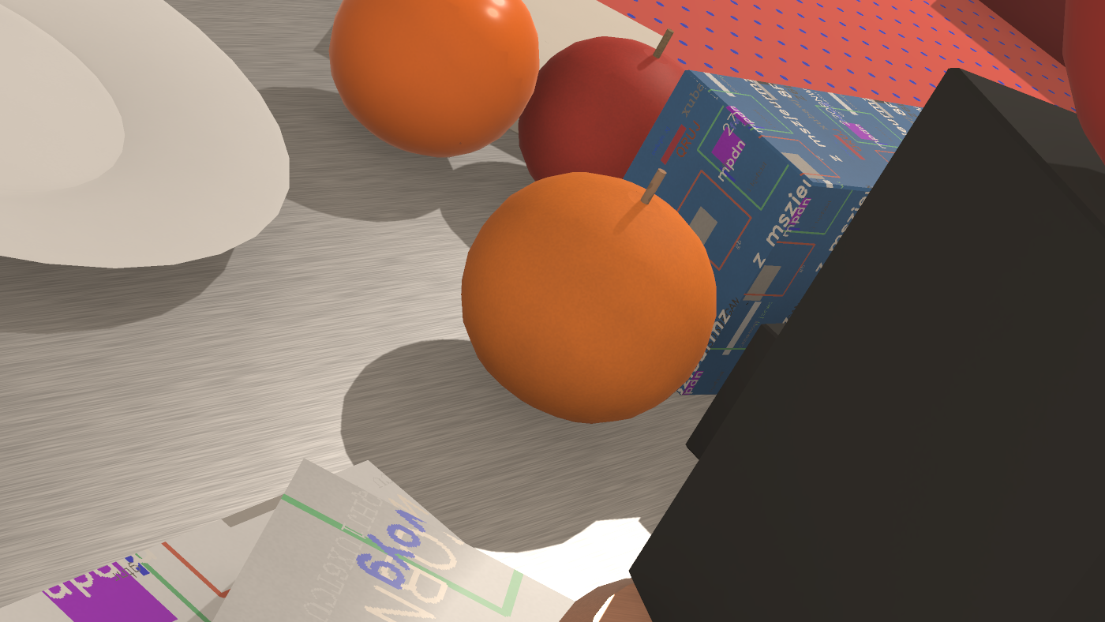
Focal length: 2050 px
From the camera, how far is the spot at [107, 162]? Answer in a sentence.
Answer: Relative to the camera, the spot at [107, 162] sits at a depth of 56.0 centimeters.
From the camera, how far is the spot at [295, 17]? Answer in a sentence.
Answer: Relative to the camera, the spot at [295, 17] sits at a depth of 72.6 centimeters.
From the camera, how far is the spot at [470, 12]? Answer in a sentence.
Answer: Relative to the camera, the spot at [470, 12] sits at a depth of 63.8 centimeters.
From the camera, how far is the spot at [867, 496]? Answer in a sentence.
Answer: Relative to the camera, the spot at [867, 496] sits at a depth of 26.9 centimeters.
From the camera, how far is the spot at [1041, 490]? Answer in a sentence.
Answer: Relative to the camera, the spot at [1041, 490] sits at a depth of 24.2 centimeters.
